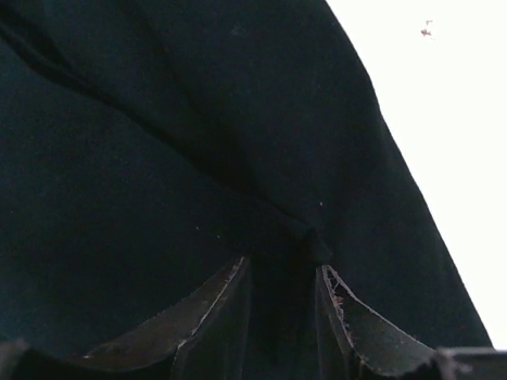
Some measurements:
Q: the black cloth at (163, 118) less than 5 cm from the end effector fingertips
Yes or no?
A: No
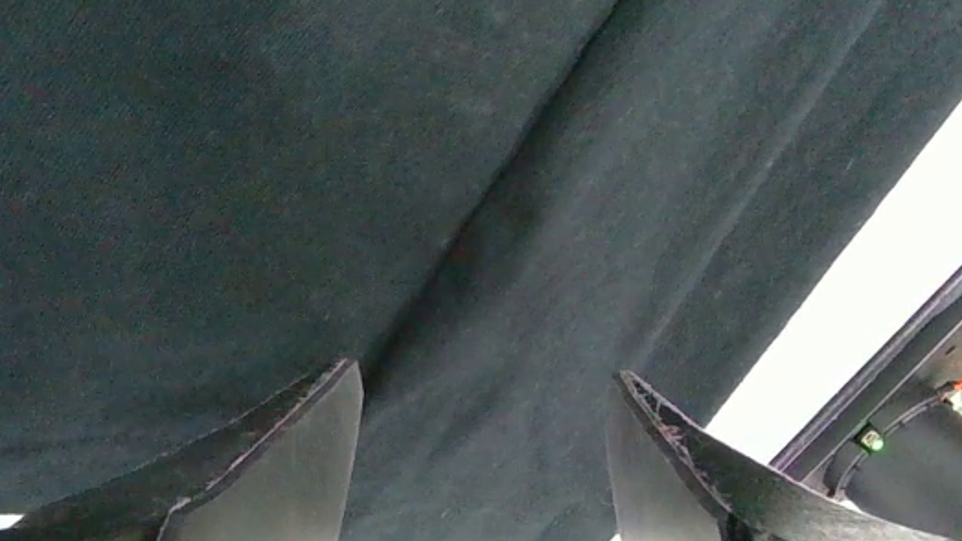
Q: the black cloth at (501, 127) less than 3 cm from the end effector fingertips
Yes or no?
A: No
